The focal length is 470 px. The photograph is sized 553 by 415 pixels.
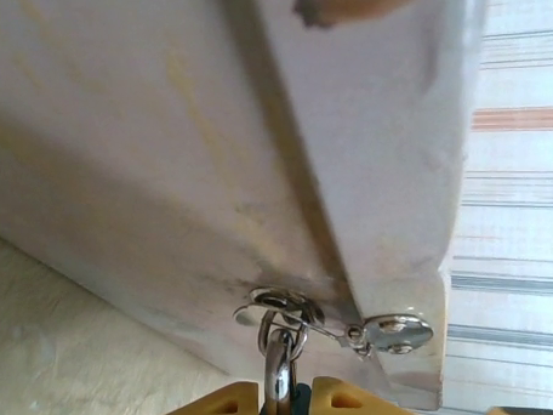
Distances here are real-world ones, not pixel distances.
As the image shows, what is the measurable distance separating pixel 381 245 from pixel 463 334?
25.98 inches

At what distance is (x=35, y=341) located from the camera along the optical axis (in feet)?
0.34

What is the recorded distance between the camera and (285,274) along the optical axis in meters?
0.08

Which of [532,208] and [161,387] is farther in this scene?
[532,208]

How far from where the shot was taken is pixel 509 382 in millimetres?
625

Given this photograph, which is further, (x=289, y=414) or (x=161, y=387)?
(x=161, y=387)

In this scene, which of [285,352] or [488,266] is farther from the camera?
[488,266]

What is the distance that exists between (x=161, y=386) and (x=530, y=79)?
2.208 ft

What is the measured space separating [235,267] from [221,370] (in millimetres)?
121

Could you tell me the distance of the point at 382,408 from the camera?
2.98 inches

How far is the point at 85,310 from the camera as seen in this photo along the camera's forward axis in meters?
0.12

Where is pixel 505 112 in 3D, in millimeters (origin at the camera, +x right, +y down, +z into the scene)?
(317, -132, 658)

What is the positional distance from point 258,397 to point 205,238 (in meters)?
0.03

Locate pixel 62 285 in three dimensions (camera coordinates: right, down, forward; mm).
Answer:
(-51, 19, 112)

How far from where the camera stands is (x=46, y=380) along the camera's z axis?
0.11 m

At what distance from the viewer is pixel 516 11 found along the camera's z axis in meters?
0.66

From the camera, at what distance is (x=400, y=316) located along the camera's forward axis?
0.266ft

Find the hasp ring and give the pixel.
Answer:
(280, 307)
